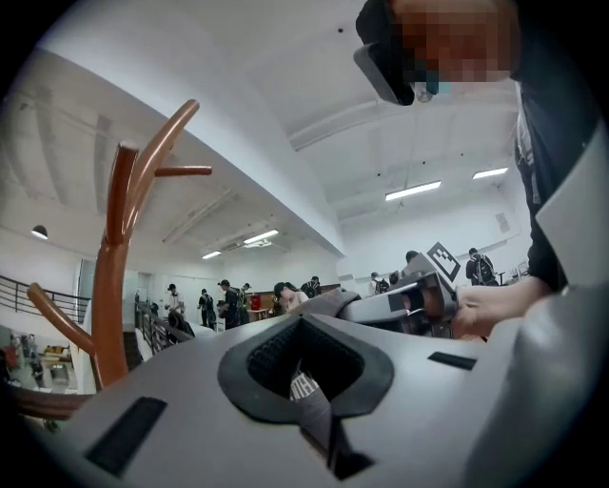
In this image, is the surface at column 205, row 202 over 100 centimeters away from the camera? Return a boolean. True
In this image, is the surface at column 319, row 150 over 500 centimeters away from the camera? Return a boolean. False
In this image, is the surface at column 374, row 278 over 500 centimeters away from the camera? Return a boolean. False
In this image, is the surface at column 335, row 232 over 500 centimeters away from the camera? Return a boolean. False
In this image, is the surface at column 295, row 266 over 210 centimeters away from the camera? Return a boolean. True
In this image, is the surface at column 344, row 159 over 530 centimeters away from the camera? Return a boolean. False
